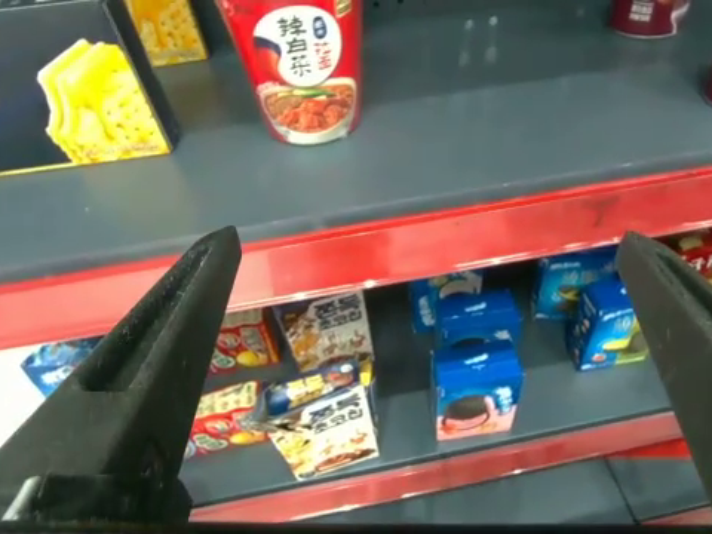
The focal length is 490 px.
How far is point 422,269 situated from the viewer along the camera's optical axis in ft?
0.973

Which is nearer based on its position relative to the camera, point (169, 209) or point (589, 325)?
point (169, 209)

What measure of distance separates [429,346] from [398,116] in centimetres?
39.8

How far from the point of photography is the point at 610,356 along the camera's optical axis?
2.026 feet

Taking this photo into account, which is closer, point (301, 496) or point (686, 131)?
point (686, 131)

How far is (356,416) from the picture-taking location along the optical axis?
51.3 centimetres

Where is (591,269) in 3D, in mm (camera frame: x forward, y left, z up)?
(617, -308, -3)

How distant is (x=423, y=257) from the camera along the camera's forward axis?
0.963 feet

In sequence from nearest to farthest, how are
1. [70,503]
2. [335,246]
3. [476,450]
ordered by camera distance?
1. [70,503]
2. [335,246]
3. [476,450]

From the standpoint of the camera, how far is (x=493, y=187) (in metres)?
0.290

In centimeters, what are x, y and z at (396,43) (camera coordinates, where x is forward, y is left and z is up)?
(44.8, -3.8, 20.5)

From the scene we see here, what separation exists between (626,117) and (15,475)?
0.378 meters

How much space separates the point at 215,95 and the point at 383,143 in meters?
0.162

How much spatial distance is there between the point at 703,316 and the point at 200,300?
98 millimetres

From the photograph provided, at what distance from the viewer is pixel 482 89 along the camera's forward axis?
0.374m

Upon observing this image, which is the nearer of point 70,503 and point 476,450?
point 70,503

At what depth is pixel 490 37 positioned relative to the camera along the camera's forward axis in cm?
43.9

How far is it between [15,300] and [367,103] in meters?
0.263

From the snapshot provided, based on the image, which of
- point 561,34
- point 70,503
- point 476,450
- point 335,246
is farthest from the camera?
point 476,450

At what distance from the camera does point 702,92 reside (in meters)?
0.344

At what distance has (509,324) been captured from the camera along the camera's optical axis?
1.850 ft

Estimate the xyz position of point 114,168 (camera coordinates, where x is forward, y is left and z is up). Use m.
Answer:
(0.348, 0.166, 0.068)

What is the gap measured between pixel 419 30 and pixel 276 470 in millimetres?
505
